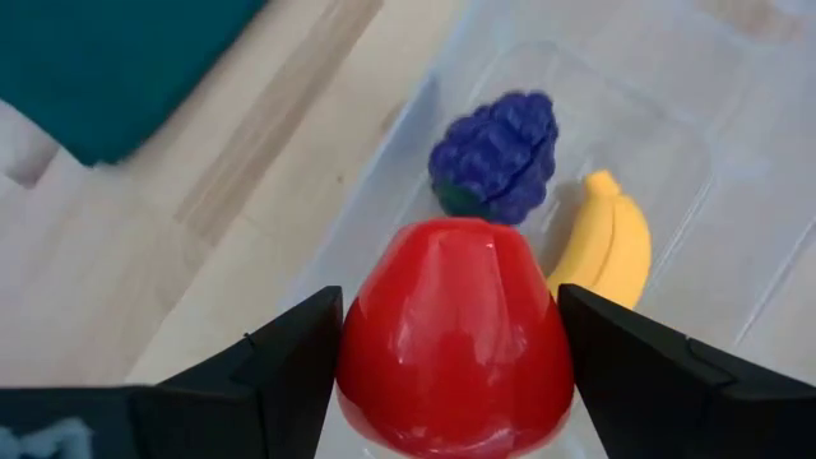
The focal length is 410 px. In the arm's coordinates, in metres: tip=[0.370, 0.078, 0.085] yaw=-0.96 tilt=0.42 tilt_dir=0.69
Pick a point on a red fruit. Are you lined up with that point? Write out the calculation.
Red fruit: at (454, 371)
Where the gripper would land: (450, 301)
Gap right in the picture ≈ -0.002 m
Gap up in the picture ≈ -0.007 m
Picture right, in the arm's axes = (cos(yaw), sin(yaw)) = (cos(-0.96), sin(-0.96)) = (0.574, -0.819)
Picture up, in the arm's axes = (-sin(yaw), cos(yaw)) = (0.819, 0.574)
Move = gap right × picture right + gap up × picture up = -0.002 × (0.574, -0.819) + (-0.007) × (0.819, 0.574) = (-0.007, -0.002) m
New position = tip + move = (0.370, 0.078) + (-0.007, -0.002) = (0.363, 0.076) m
Distance to move = √((-0.007)² + (-0.002)²) = 0.007 m
Lined up (within 0.02 m)? 0.007 < 0.02, so yes
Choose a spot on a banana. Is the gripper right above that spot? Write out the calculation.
Banana: at (604, 263)
Where the gripper would land: (450, 301)
Gap right in the picture ≈ 0.064 m
Gap up in the picture ≈ 0.010 m
Picture right, in the arm's axes = (cos(yaw), sin(yaw)) = (cos(-0.96), sin(-0.96)) = (0.574, -0.819)
Picture up, in the arm's axes = (-sin(yaw), cos(yaw)) = (0.819, 0.574)
Move = gap right × picture right + gap up × picture up = 0.064 × (0.574, -0.819) + 0.010 × (0.819, 0.574) = (0.045, -0.047) m
New position = tip + move = (0.370, 0.078) + (0.045, -0.047) = (0.415, 0.031) m
Distance to move = √(0.045² + (-0.047)²) = 0.065 m
Lined up (within 0.02 m)? 0.065 ≥ 0.02, so no
